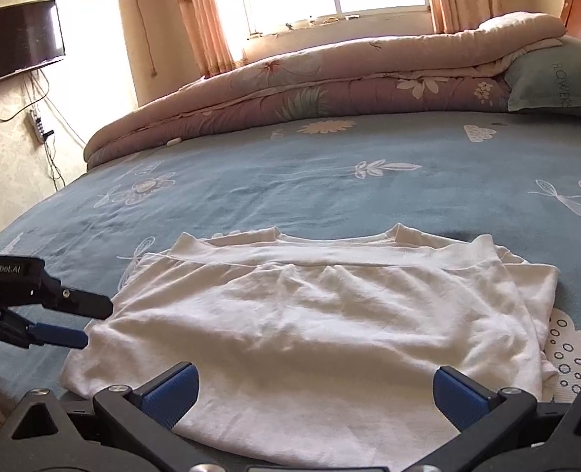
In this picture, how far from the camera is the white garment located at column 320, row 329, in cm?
About 27.7 centimeters
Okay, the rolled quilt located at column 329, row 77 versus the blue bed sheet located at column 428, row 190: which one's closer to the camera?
The blue bed sheet
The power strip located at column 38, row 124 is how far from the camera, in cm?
About 163.9 centimeters
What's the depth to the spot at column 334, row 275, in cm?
About 33.4 centimeters
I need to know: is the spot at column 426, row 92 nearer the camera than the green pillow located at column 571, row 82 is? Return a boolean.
False
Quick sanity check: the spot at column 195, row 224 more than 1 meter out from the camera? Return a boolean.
False
